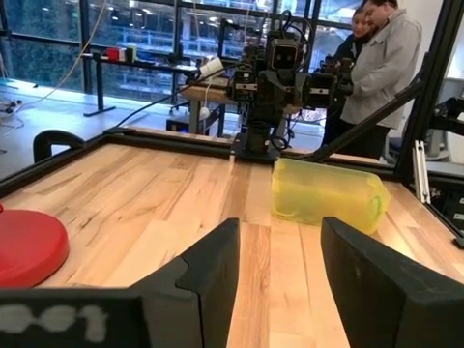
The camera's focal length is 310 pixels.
| fingertip-to-yellow bin at pixel x=318, y=189 lateral offset (cm) | right: 8.8 |
| the yellow bin at pixel x=318, y=189 axial distance ahead of gripper (cm) | 36.1 |
